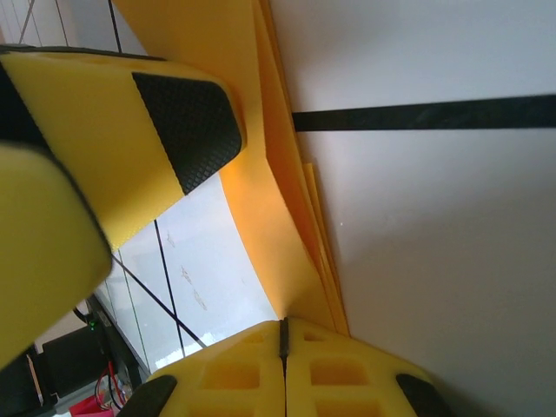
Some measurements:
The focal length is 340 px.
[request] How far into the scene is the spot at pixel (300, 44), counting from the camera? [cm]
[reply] about 6.7 centimeters
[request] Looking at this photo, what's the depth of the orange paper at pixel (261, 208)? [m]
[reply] about 0.088 meters
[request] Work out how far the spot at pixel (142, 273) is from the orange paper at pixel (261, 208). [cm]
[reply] about 15.8 centimeters
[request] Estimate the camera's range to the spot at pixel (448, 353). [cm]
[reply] about 6.0 centimeters
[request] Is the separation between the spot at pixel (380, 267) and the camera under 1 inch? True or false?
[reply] false
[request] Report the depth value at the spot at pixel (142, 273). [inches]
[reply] about 8.5 inches
